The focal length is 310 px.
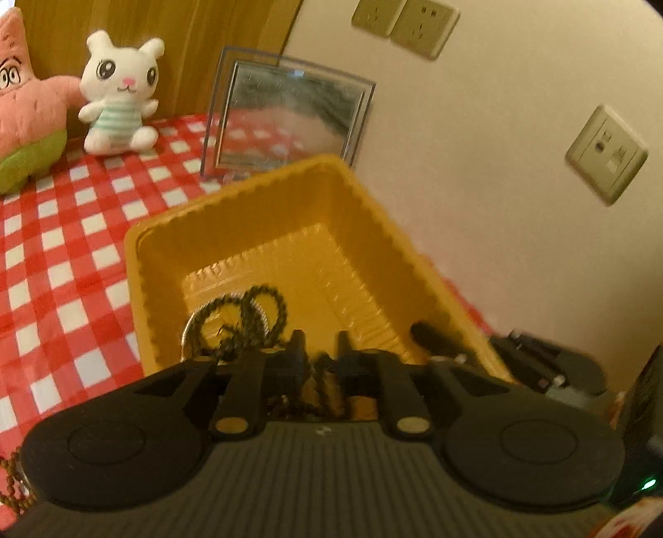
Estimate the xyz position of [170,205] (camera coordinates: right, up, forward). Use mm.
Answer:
(-178, 67, 327)

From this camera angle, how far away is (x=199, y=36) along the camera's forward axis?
368mm

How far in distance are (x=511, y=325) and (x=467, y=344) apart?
25.4 cm

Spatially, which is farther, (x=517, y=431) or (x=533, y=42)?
(x=533, y=42)

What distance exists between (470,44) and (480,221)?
238 millimetres

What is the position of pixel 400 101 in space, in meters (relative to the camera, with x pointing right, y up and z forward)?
(0.112, 0.231, 0.390)

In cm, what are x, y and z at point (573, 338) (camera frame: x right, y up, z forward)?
(33.4, -10.1, 30.3)

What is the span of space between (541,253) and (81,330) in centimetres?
49.6

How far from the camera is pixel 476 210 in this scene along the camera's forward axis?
0.367 meters

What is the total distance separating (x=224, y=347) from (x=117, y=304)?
10.7 centimetres

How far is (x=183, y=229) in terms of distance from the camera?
0.246 m

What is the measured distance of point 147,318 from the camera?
0.613ft

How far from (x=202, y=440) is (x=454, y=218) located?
1.345 feet

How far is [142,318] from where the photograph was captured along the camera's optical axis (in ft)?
0.610

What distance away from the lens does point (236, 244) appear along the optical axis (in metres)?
0.285

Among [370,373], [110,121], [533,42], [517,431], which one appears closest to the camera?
[517,431]

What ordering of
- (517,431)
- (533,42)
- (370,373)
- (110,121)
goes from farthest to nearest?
(110,121) → (533,42) → (370,373) → (517,431)

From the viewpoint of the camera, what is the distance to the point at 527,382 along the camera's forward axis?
162 millimetres

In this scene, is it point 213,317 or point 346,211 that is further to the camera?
point 346,211

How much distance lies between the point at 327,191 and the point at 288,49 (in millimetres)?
402

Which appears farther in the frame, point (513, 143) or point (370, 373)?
point (513, 143)

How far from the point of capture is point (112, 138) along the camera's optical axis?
12.14 inches

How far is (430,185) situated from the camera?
0.405 m
